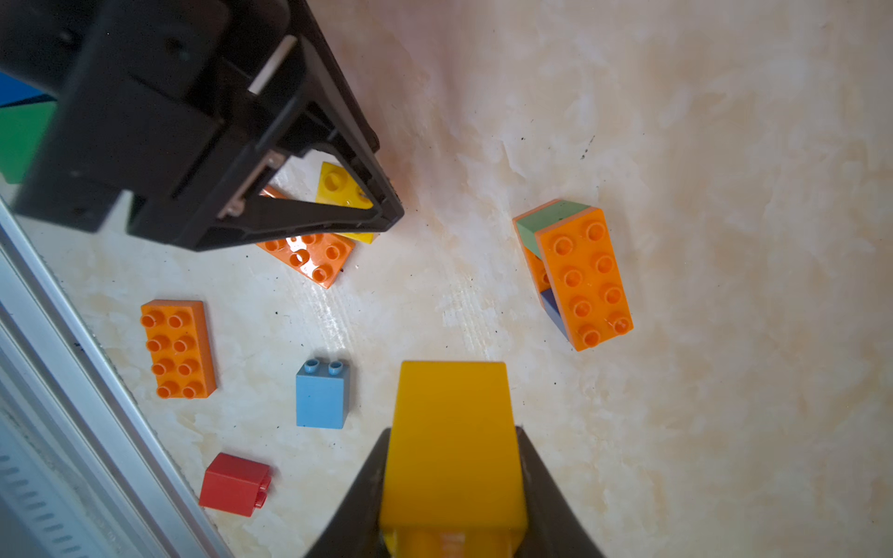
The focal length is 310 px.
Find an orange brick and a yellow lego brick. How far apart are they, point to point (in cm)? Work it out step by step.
Orange brick: at (172, 320), depth ≈ 20.0 cm
Yellow lego brick: at (454, 506), depth ≈ 6.7 cm
Difference across the image ≈ 17.9 cm
Depth difference = 20.0 − 6.7 = 13.3 cm
Straight-line distance = √(difference across the image² + depth difference²) = √(17.9² + 13.3²) = 22.3 cm
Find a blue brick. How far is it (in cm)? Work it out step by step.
Pixel: (321, 388)
Edges: (296, 392), (348, 395)
Apparent span = √((348 − 296)² + (395 − 392)²) = 52 px
Actual span ≈ 3.6 cm
Distance = focal length × actual span ÷ apparent span = 310 × 3.6 ÷ 52 = 21.5 cm
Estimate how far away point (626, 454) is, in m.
0.262
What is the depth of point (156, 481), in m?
0.246
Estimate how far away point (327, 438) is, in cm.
24.2
